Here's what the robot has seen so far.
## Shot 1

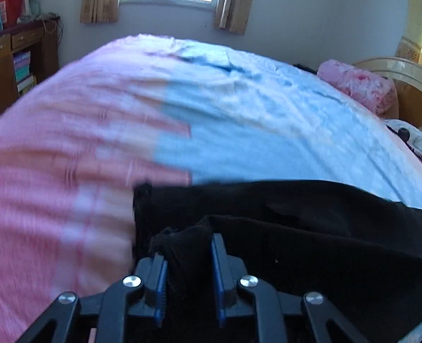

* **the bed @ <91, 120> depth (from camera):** 26.0cm
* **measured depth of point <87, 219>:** 16.4cm
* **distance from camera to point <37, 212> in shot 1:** 14.8cm
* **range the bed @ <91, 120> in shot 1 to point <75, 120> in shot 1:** 2.3cm
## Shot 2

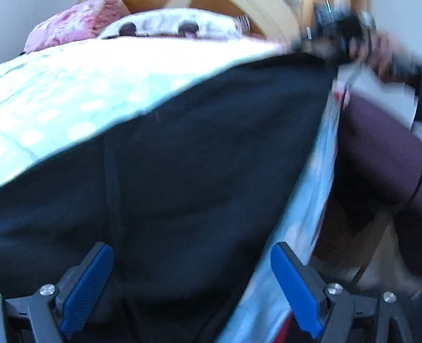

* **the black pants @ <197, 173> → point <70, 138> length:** 14.4cm
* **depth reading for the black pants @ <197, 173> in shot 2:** 16.8cm
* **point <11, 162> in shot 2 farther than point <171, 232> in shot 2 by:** 2.4cm
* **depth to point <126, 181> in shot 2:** 15.2cm
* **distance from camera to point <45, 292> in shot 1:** 10.9cm
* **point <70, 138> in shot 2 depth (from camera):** 19.3cm
